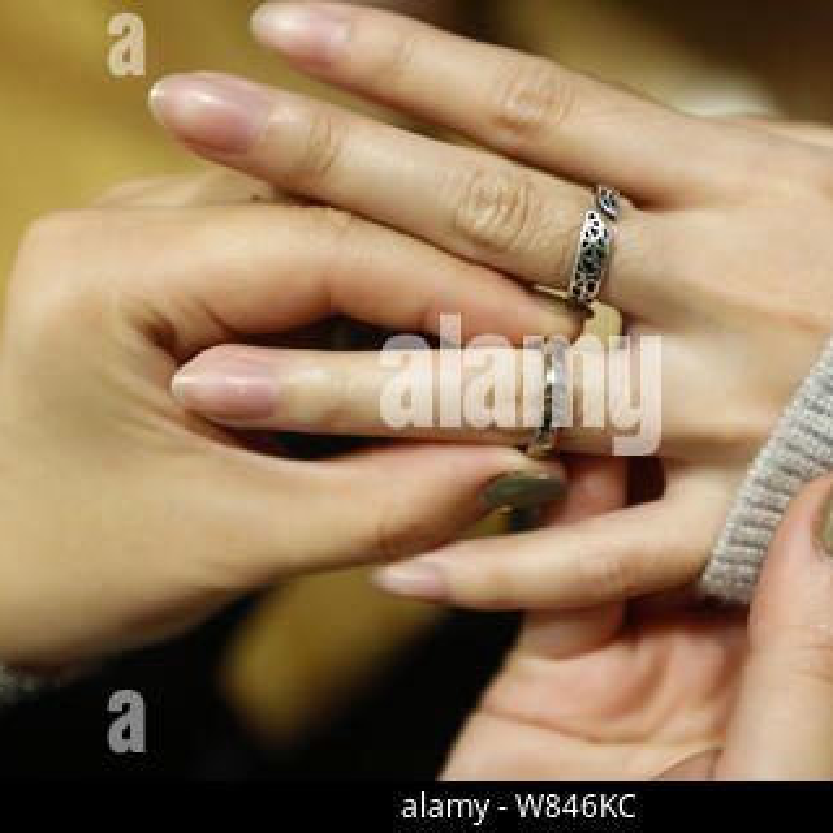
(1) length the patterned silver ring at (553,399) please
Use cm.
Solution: It measures roughly 1.9 centimeters.
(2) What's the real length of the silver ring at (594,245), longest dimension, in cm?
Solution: Around 1.9 centimeters, longest side.
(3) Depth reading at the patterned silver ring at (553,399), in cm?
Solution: 19.4 centimeters, roughly.
